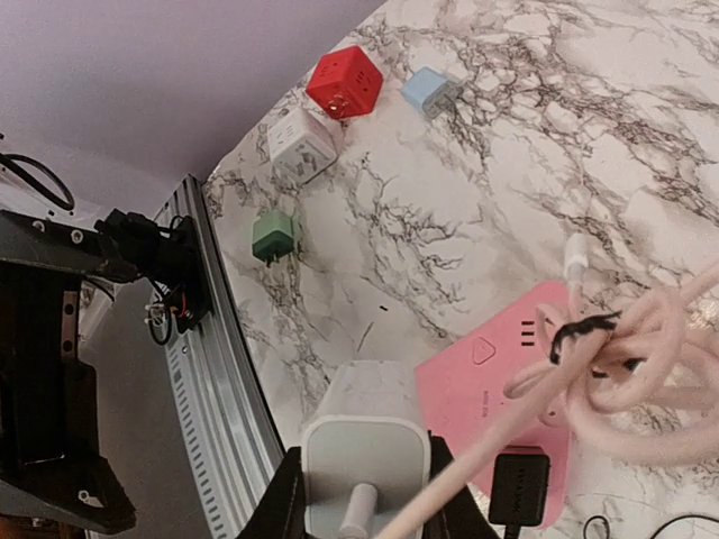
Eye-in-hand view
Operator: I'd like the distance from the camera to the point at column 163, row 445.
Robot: 43.2 cm
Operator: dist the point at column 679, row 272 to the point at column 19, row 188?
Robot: 65.4 cm
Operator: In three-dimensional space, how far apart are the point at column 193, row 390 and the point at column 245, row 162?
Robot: 32.7 cm
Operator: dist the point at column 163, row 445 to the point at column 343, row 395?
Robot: 47.0 cm
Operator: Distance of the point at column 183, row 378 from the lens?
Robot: 45.0 cm
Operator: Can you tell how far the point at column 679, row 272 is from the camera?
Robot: 19.1 cm
